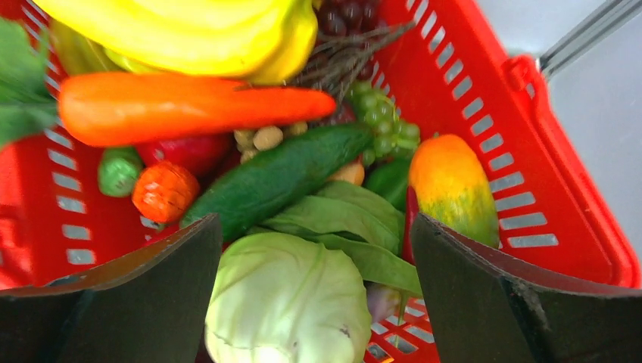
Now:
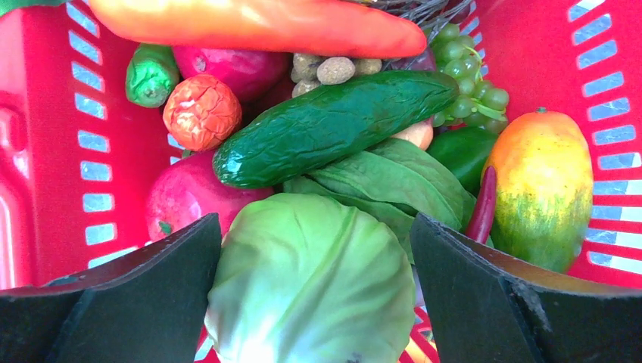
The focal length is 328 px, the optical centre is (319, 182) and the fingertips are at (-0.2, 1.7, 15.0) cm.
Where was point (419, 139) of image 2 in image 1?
[352, 177]
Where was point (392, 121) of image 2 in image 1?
[322, 168]
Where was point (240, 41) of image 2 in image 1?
[186, 130]
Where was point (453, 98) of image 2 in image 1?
[370, 140]
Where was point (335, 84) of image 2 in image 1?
[269, 148]
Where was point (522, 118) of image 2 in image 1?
[422, 144]
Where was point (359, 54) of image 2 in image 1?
[282, 122]
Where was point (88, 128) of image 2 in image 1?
[71, 222]
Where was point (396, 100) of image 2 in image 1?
[322, 150]
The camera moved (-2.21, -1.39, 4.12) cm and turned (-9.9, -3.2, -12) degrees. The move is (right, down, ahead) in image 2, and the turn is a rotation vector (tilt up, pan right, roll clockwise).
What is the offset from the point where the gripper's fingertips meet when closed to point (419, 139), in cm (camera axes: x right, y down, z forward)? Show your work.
In image 1: (352, 177)
Lens distortion: small
Corrected for the turn = (352, 177) rotated by (9.9, 3.2, 12) degrees = (378, 129)
Disparity in x = 378 - 419 = -41 px
Pixels from centre = 378 - 319 = 59 px
Depth = (focal length · move right - pixels from centre · move ahead) / disparity = (328 · (-2.21) - 59 · 4.12) / (-41) = (-724.88 - 243.08) / (-41) = -967.96 / (-41) = 23.6 cm
Right of the camera = (x - centre x) · depth / focal length = (419 - 319) · 23.6 / 328 = 7.2 cm
Down from the camera = (y - centre y) · depth / focal length = (139 - 182) · 23.6 / 328 = -3.1 cm
Offset = (right, down, depth) - fingertips = (7.2, -3.1, 23.6) - (-0.2, 1.7, 15.0) = (7.4, -4.8, 8.6) cm
Between the fingers? no
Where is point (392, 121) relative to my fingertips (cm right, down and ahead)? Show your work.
In image 1: (322, 168)
Lens distortion: small
Corrected for the turn = (322, 168) rotated by (9.9, 3.2, 12) degrees = (349, 113)
Disparity in x = 349 - 392 = -43 px
Pixels from centre = 349 - 319 = 30 px
Depth = (focal length · move right - pixels from centre · move ahead) / disparity = (328 · (-2.21) - 30 · 4.12) / (-43) = (-724.88 - 123.6) / (-43) = -848.48 / (-43) = 19.7 cm
Right of the camera = (x - centre x) · depth / focal length = (392 - 319) · 19.7 / 328 = 4.4 cm
Down from the camera = (y - centre y) · depth / focal length = (121 - 182) · 19.7 / 328 = -3.7 cm
Offset = (right, down, depth) - fingertips = (4.4, -3.7, 19.7) - (-0.2, 1.7, 15.0) = (4.6, -5.4, 4.7) cm
Between the fingers? no
